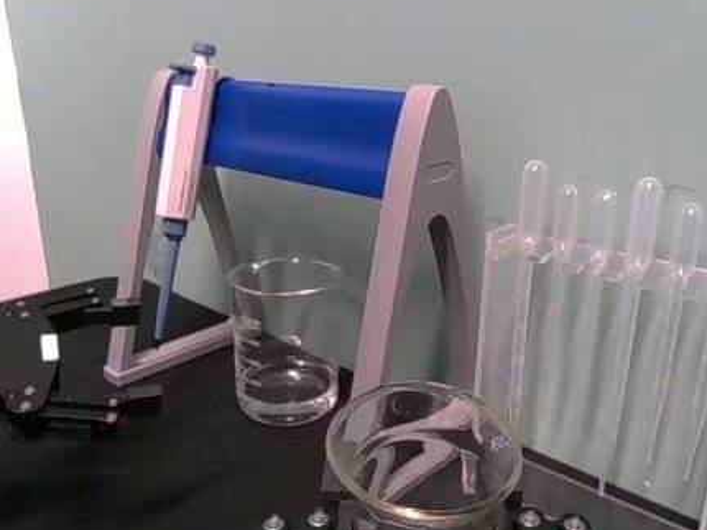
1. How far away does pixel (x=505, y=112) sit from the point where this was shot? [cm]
45.0
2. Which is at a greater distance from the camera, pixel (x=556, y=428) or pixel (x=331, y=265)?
pixel (x=331, y=265)
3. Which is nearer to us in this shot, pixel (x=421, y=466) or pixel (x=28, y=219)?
pixel (x=421, y=466)
